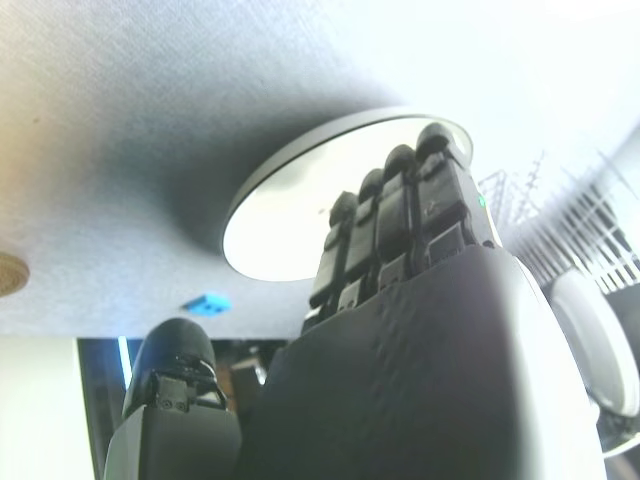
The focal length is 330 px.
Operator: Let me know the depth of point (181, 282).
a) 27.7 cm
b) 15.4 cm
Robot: a
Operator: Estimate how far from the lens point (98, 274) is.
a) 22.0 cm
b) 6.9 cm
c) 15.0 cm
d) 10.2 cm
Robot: a
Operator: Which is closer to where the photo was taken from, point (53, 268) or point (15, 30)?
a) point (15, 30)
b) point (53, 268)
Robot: a
